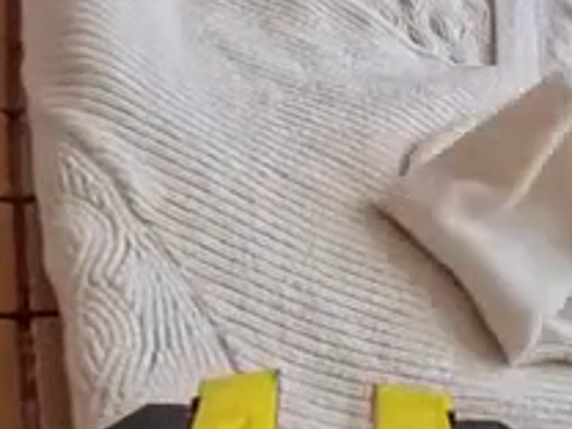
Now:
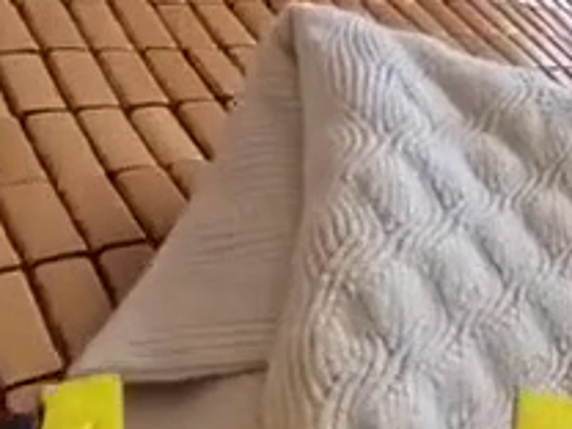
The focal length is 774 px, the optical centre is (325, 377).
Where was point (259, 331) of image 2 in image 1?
moved
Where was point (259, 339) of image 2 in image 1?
moved
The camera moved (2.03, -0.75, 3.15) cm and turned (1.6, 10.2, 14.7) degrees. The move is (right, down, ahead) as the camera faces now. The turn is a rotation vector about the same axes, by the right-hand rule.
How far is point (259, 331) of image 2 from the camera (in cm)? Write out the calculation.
Same point in image 1: it moved, so can't triangulate
Depth ≈ 21.8 cm
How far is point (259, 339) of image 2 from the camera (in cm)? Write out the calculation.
Same point in image 1: it moved, so can't triangulate
Depth ≈ 21.8 cm
